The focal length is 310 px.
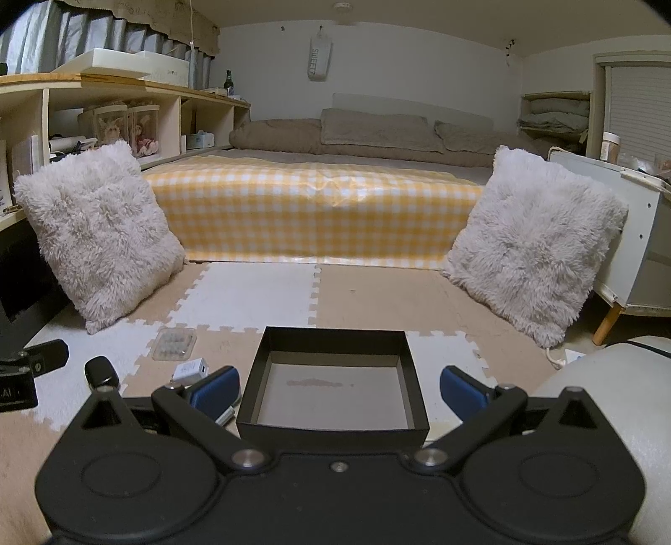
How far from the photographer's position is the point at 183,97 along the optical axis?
0.967 metres

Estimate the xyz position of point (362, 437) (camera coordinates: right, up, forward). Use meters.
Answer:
(0.019, -0.140, 0.272)

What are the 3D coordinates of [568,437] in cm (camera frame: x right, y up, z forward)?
(5.4, -3.5, 5.3)

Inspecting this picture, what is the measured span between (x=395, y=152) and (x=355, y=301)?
4.384ft

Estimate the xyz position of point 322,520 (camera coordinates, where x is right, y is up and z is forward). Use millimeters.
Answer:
(-3, -37, 40)

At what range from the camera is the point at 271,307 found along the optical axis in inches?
23.79

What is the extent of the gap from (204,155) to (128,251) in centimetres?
90.3

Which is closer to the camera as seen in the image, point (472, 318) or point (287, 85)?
point (472, 318)

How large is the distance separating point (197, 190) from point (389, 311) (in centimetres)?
53.2

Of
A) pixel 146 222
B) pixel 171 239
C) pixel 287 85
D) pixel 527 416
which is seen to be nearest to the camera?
pixel 527 416

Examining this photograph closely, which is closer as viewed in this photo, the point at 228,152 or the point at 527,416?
the point at 527,416

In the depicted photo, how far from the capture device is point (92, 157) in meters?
0.474

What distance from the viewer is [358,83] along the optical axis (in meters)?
1.770

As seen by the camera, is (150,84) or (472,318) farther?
(150,84)

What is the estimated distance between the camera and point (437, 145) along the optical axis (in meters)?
1.710

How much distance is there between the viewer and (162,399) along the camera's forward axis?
2.85 inches

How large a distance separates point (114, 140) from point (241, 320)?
2.541ft

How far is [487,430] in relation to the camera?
0.214 feet

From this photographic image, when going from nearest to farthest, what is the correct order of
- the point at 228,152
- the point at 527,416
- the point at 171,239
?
the point at 527,416 < the point at 171,239 < the point at 228,152

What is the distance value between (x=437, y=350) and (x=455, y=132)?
71.59 inches

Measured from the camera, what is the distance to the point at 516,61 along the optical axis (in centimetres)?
160.8

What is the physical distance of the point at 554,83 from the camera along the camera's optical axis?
4.414 ft

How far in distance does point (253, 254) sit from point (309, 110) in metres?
1.539
